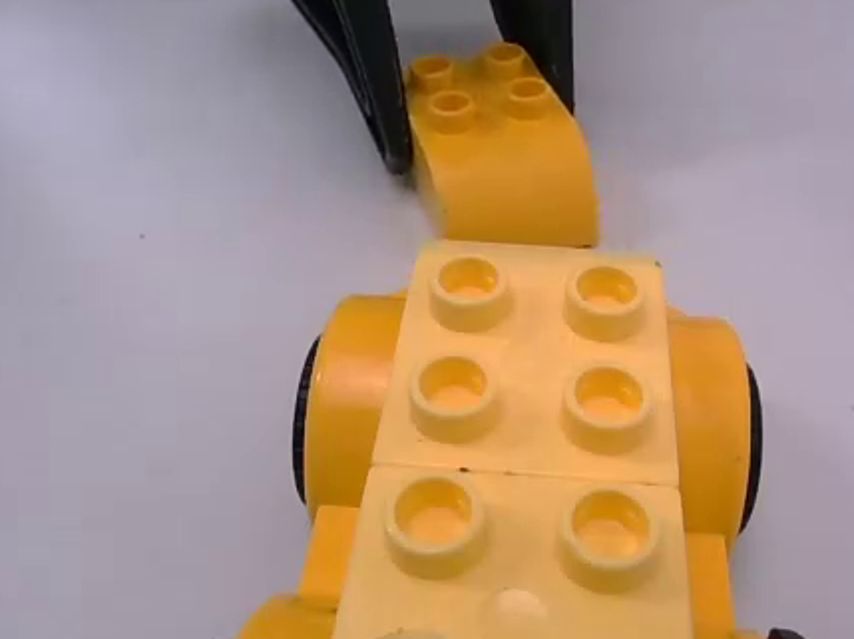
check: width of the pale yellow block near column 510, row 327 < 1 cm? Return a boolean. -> false
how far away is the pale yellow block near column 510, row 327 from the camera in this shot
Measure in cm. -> 9.0
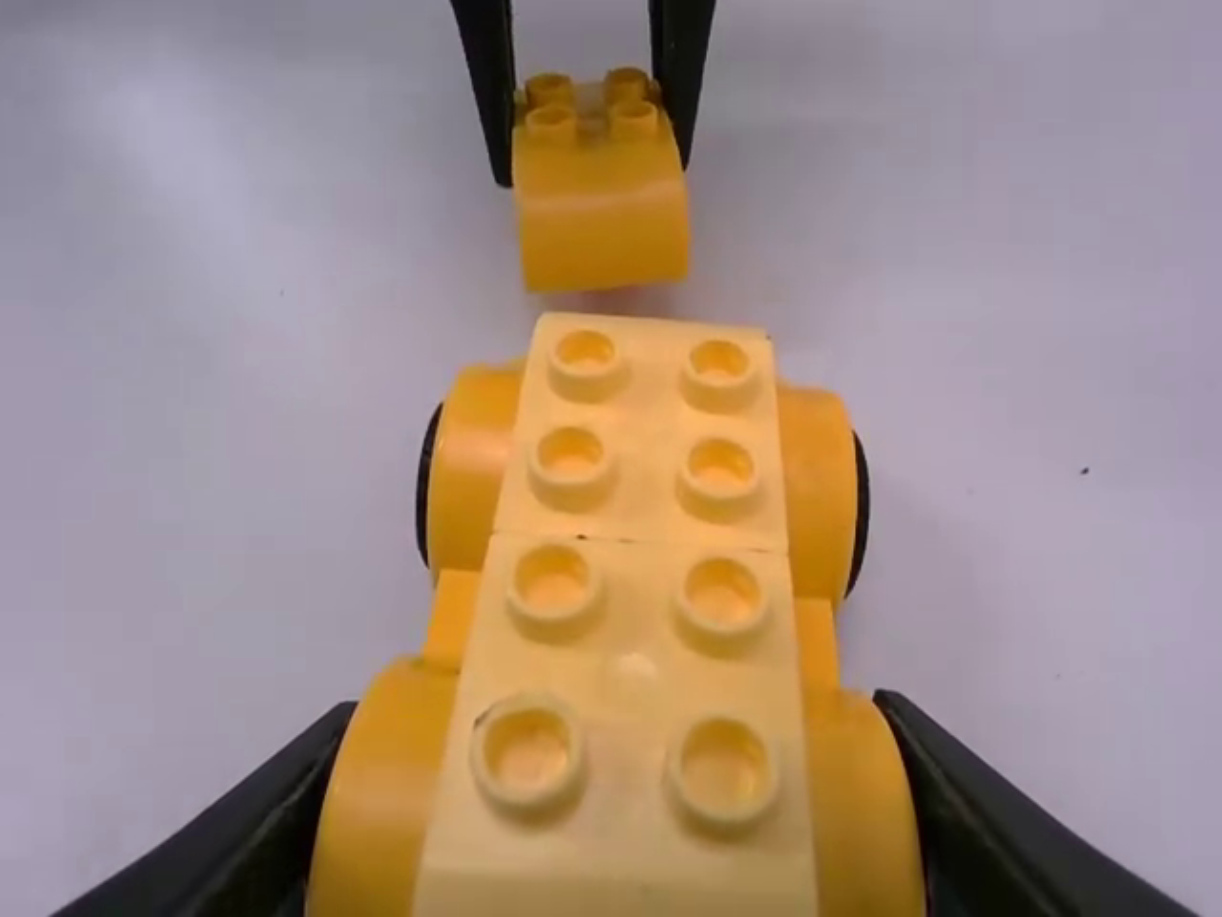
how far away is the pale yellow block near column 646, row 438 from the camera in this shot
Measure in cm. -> 8.7
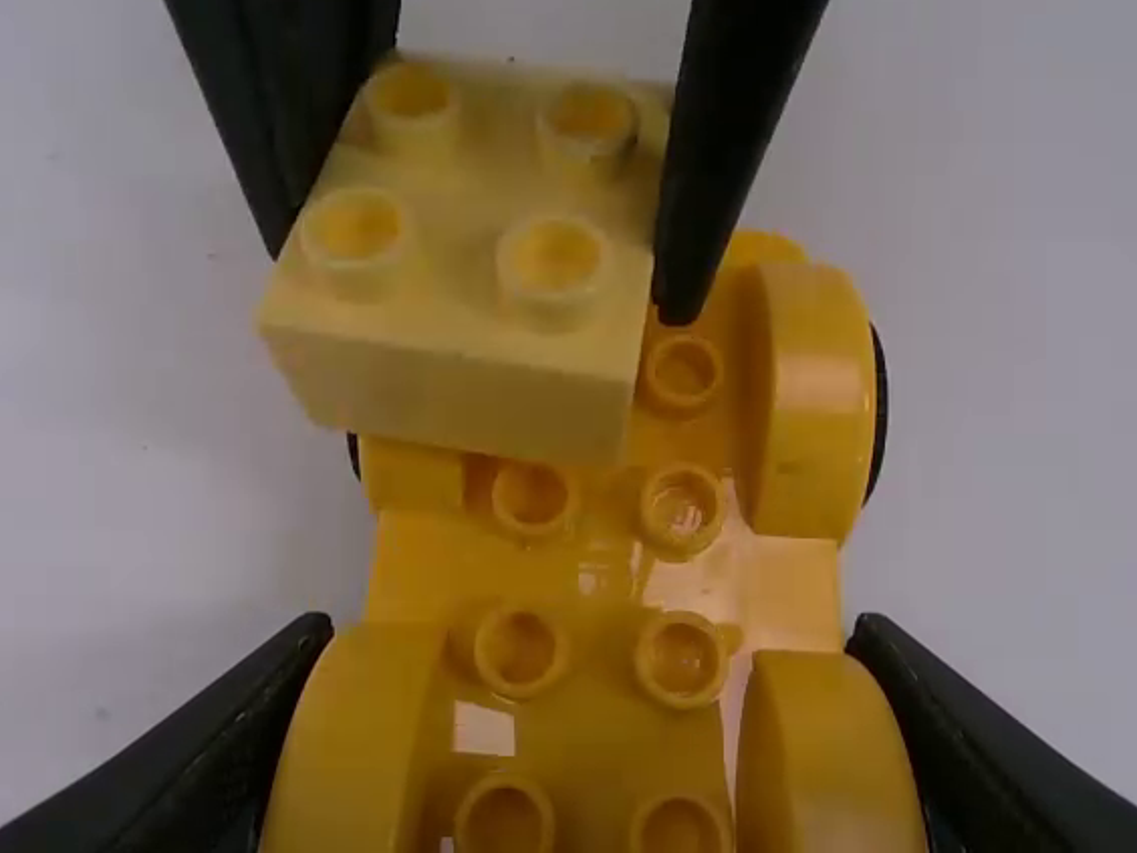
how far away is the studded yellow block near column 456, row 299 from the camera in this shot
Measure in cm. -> 6.9
